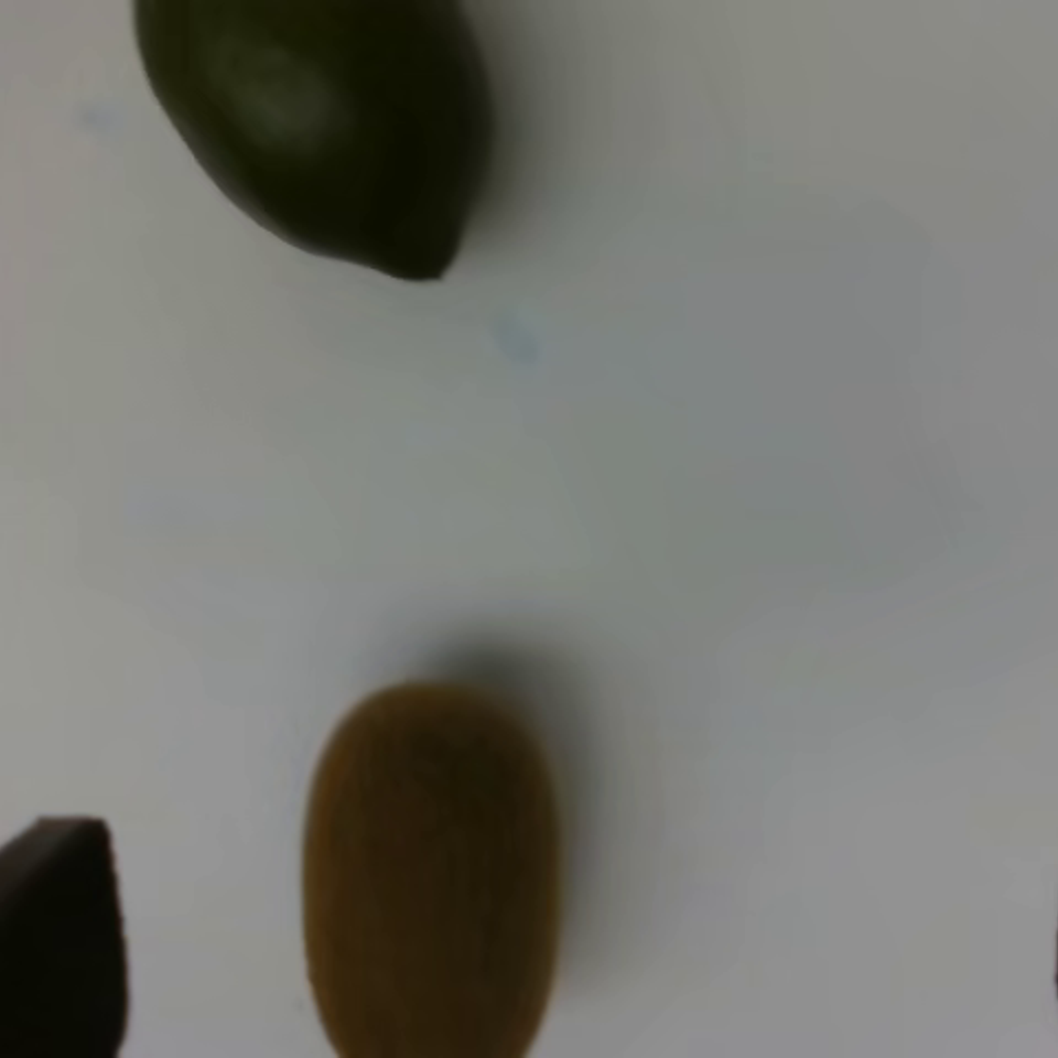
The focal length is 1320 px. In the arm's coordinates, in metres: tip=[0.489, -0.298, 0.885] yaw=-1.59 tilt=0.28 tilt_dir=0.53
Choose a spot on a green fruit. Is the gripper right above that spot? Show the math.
Green fruit: pixel (333, 115)
Going straight down, the gripper lands at: (678, 558)
Offset right in the image ≈ -0.057 m
Offset up in the image ≈ 0.084 m
Image right, in the arm's axes = (cos(yaw), sin(yaw)) = (cos(-1.59), sin(-1.59)) = (-0.019, -1.000)
Image up, in the arm's axes = (-sin(yaw), cos(yaw)) = (1.000, -0.019)
Move = offset right × image right + offset up × image up = -0.057 × (-0.019, -1.000) + 0.084 × (1.000, -0.019) = (0.085, 0.055) m
Goal = tip + move = (0.489, -0.298) + (0.085, 0.055) = (0.574, -0.243) m
Distance to move = √(0.085² + 0.055²) = 0.101 m
Lined up (within 0.02 m)? 0.101 ≥ 0.02, so no
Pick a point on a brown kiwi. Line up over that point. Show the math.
Brown kiwi: pixel (430, 871)
Going straight down, the gripper lands at: (678, 558)
Offset right in the image ≈ -0.045 m
Offset up in the image ≈ -0.055 m
Image right, in the arm's axes = (cos(yaw), sin(yaw)) = (cos(-1.59), sin(-1.59)) = (-0.019, -1.000)
Image up, in the arm's axes = (-sin(yaw), cos(yaw)) = (1.000, -0.019)
Move = offset right × image right + offset up × image up = -0.045 × (-0.019, -1.000) + (-0.055) × (1.000, -0.019) = (-0.054, 0.046) m
Goal = tip + move = (0.489, -0.298) + (-0.054, 0.046) = (0.435, -0.252) m
Distance to move = √((-0.054)² + 0.046²) = 0.071 m
Lined up to begin with (within 0.02 m)? 0.071 ≥ 0.02, so no
